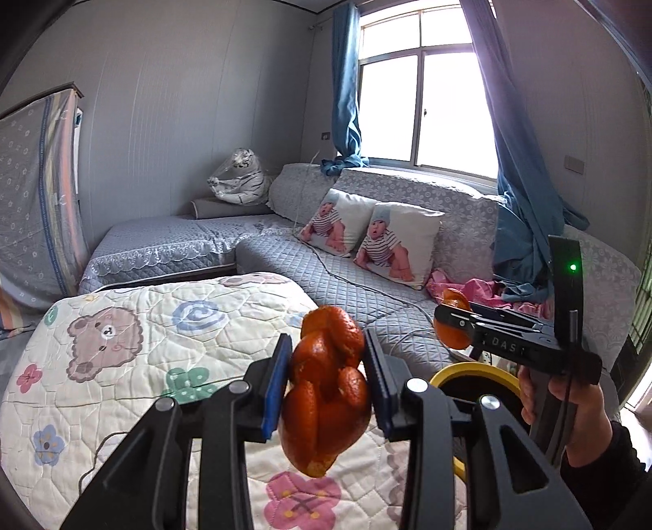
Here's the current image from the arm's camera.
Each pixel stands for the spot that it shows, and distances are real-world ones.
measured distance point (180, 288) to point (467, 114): 194.4 cm
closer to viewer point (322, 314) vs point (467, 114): Point (322, 314)
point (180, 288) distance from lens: 55.1 cm
